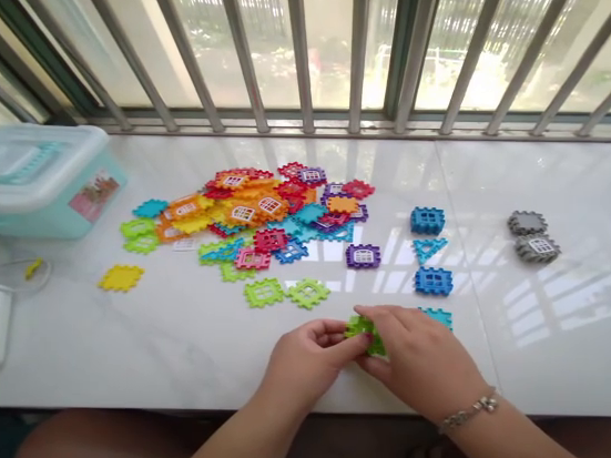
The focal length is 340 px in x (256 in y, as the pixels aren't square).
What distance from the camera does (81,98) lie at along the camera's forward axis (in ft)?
2.76

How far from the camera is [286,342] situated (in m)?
0.37

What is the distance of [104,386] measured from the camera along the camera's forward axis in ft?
1.40

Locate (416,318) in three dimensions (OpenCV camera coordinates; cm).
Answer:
(11.6, 12.2, 33.8)

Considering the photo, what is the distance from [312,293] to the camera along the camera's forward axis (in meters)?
0.49

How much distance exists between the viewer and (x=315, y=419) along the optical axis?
2.975 feet

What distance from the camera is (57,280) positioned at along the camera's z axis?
553mm

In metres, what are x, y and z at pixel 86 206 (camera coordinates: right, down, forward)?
(-0.350, -0.045, 0.603)

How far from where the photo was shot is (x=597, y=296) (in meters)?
1.05

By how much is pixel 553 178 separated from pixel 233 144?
79.9 cm

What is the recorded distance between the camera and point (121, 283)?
0.53m

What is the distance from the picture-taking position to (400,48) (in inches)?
25.28

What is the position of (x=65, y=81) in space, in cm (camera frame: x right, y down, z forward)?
(-49.7, -40.7, 81.0)
